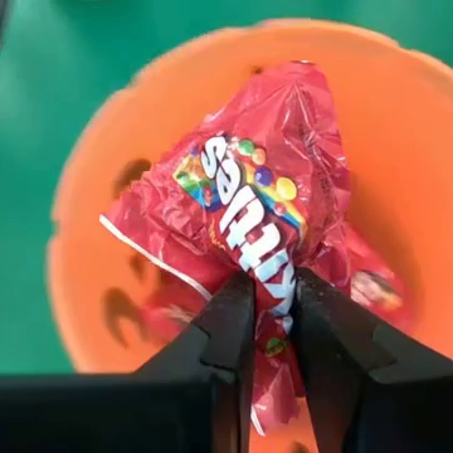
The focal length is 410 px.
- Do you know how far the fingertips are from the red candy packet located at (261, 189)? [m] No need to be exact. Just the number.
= 0.03
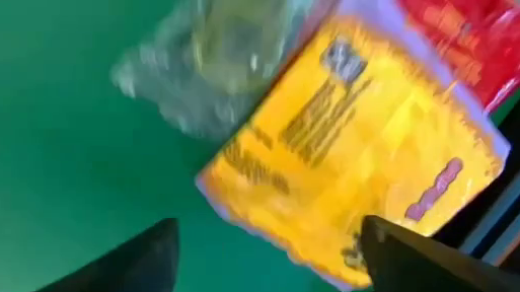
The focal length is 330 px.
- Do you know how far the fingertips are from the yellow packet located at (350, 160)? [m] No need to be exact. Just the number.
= 0.04
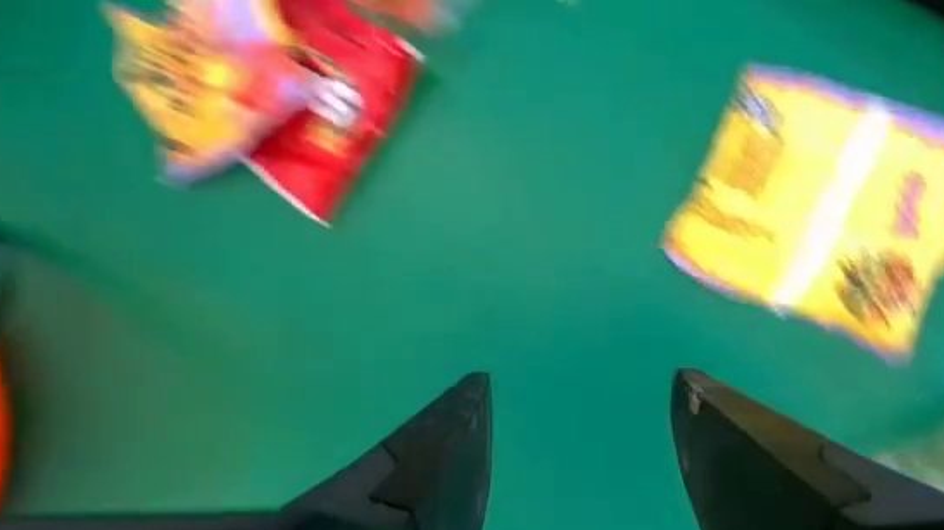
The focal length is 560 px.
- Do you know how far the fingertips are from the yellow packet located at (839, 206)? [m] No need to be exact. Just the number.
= 0.12
